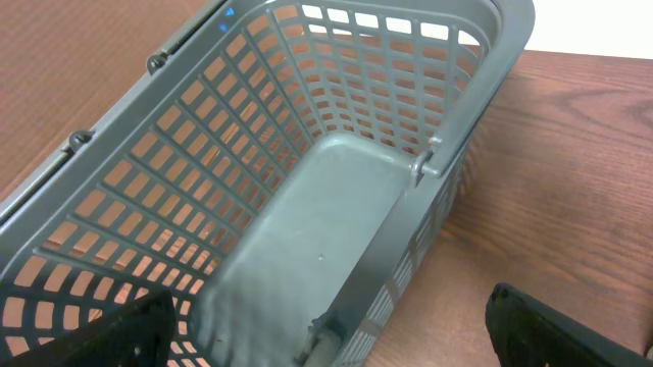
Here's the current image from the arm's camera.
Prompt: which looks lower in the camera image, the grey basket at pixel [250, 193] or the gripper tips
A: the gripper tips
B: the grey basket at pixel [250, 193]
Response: A

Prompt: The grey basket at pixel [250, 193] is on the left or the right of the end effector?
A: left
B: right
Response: A

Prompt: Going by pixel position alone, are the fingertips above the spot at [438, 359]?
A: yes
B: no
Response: A

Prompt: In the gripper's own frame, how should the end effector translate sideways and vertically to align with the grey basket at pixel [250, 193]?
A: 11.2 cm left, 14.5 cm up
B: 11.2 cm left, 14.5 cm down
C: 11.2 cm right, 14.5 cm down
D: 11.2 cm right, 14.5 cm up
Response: B

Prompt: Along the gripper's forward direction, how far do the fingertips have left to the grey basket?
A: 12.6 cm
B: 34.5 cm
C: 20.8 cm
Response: B

